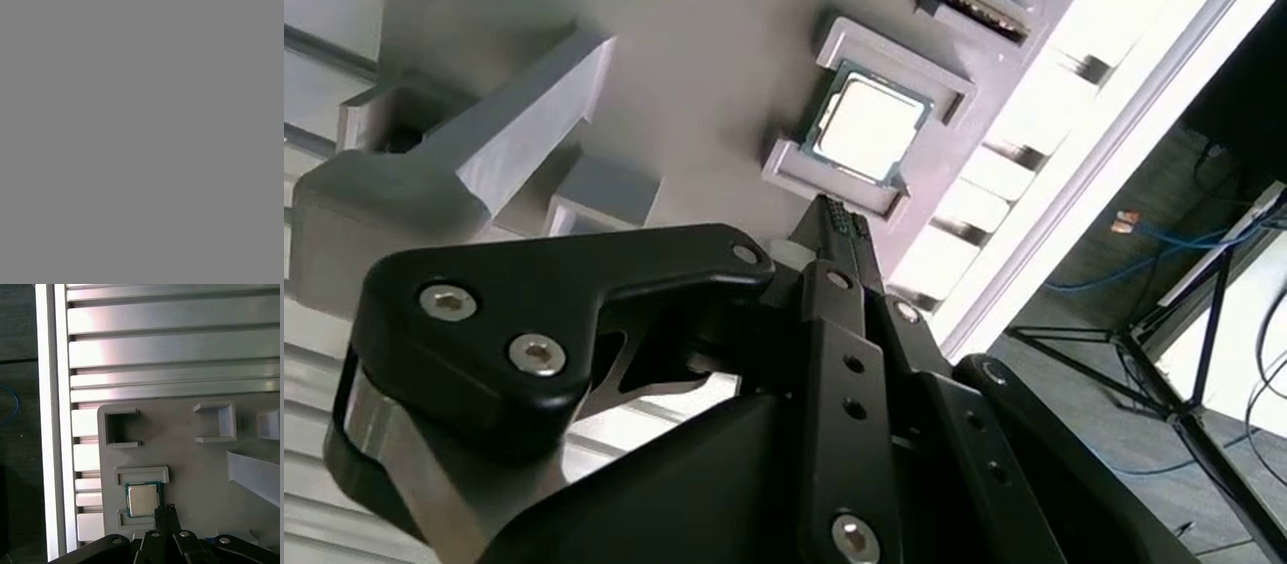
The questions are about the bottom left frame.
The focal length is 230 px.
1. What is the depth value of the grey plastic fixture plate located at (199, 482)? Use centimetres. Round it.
25 cm
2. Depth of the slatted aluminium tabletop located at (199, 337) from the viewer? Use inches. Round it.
10 in
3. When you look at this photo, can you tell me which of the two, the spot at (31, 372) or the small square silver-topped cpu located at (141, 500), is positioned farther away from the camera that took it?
the spot at (31, 372)
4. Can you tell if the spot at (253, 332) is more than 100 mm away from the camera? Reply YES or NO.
YES
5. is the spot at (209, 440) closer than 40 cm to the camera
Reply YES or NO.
YES
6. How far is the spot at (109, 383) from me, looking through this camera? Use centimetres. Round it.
27 cm
